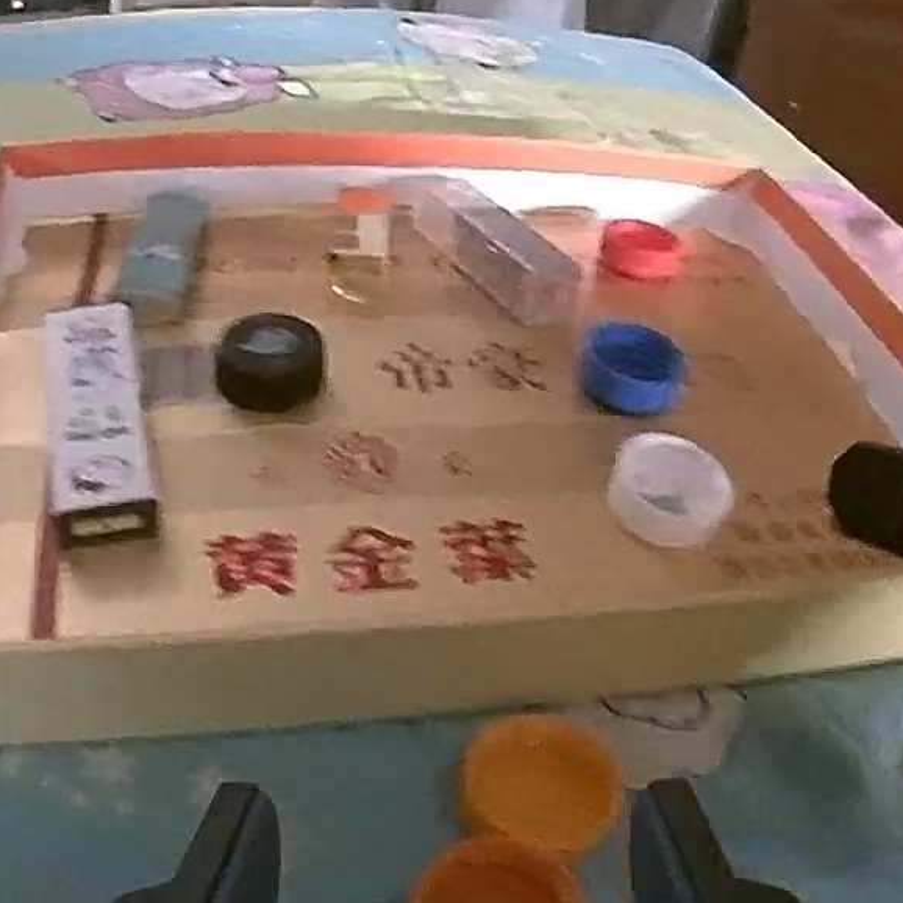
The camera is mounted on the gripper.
In a top-bottom mirrored copy of this photo, which side shows the black cap @ (267, 364), left or right?
(1) right (2) left
(2) left
To set a cup down as far from the black cap @ (267, 364) as possible, which side of the image should it go on, left or right?
(1) left (2) right
(2) right
